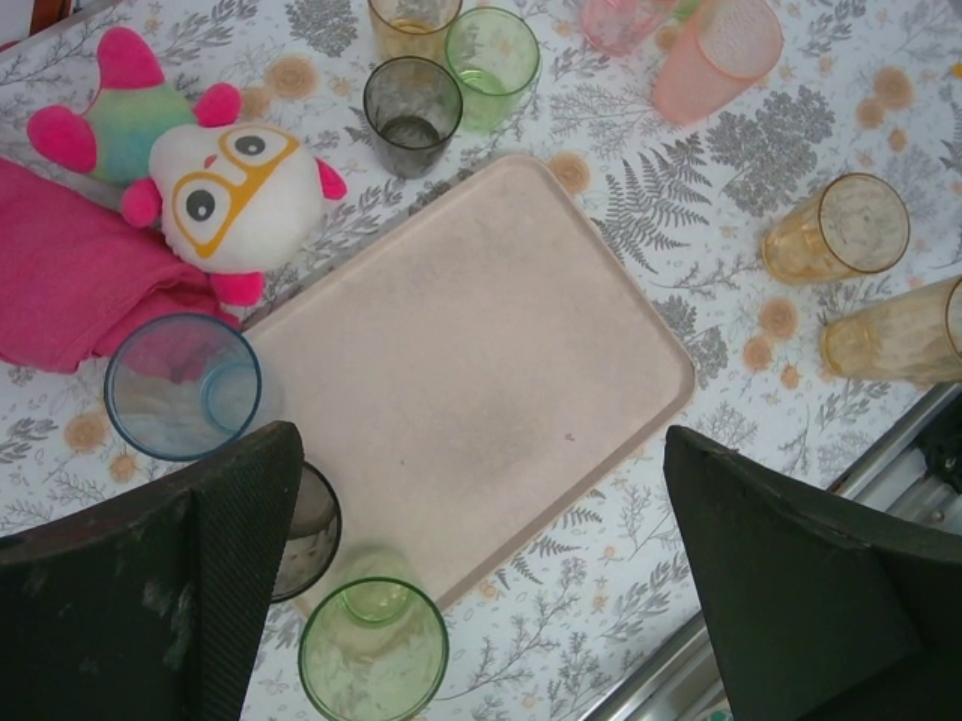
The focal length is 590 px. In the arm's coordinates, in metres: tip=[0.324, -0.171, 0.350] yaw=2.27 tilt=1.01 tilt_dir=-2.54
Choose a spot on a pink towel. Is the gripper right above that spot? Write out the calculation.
Pink towel: at (84, 277)
Where the gripper would land: (423, 441)
Offset right in the picture ≈ -0.231 m
Offset up in the picture ≈ 0.109 m
Picture right, in the arm's axes = (cos(yaw), sin(yaw)) = (cos(2.27), sin(2.27)) = (-0.644, 0.765)
Picture up, in the arm's axes = (-sin(yaw), cos(yaw)) = (-0.765, -0.644)
Move = offset right × picture right + offset up × picture up = -0.231 × (-0.644, 0.765) + 0.109 × (-0.765, -0.644) = (0.065, -0.247) m
New position = tip + move = (0.324, -0.171) + (0.065, -0.247) = (0.389, -0.418) m
Length of the move = √(0.065² + (-0.247)²) = 0.255 m
Lined up (within 0.02 m)? 0.255 ≥ 0.02, so no
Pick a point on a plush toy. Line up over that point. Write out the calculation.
Plush toy: at (235, 194)
Where the gripper would land: (423, 441)
Offset right in the picture ≈ -0.133 m
Offset up in the picture ≈ 0.167 m
Picture right, in the arm's axes = (cos(yaw), sin(yaw)) = (cos(2.27), sin(2.27)) = (-0.644, 0.765)
Picture up, in the arm's axes = (-sin(yaw), cos(yaw)) = (-0.765, -0.644)
Move = offset right × picture right + offset up × picture up = -0.133 × (-0.644, 0.765) + 0.167 × (-0.765, -0.644) = (-0.042, -0.209) m
New position = tip + move = (0.324, -0.171) + (-0.042, -0.209) = (0.282, -0.380) m
Length of the move = √((-0.042)² + (-0.209)²) = 0.213 m
Lined up already (within 0.02 m)? 0.213 ≥ 0.02, so no
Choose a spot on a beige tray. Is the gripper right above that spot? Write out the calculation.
Beige tray: at (483, 364)
Where the gripper would land: (423, 441)
Offset right in the picture ≈ 0.049 m
Offset up in the picture ≈ 0.065 m
Picture right, in the arm's axes = (cos(yaw), sin(yaw)) = (cos(2.27), sin(2.27)) = (-0.644, 0.765)
Picture up, in the arm's axes = (-sin(yaw), cos(yaw)) = (-0.765, -0.644)
Move = offset right × picture right + offset up × picture up = 0.049 × (-0.644, 0.765) + 0.065 × (-0.765, -0.644) = (-0.081, -0.004) m
New position = tip + move = (0.324, -0.171) + (-0.081, -0.004) = (0.243, -0.175) m
Length of the move = √((-0.081)² + (-0.004)²) = 0.081 m
Lined up (within 0.02 m)? 0.081 ≥ 0.02, so no
